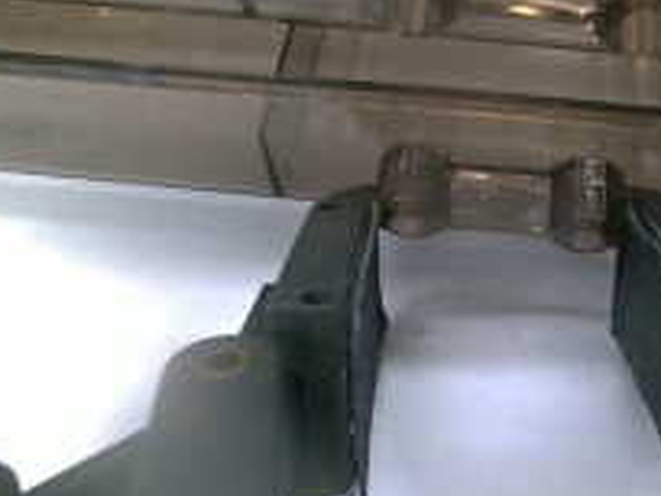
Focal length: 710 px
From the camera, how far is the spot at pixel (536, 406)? ~4.0 in
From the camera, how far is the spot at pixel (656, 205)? ~3.2 in
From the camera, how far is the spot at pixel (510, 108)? ~3.2 in
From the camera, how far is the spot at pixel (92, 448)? ~4.2 in
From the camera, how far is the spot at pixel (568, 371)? ~4.1 in
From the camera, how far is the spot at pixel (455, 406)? ~4.1 in
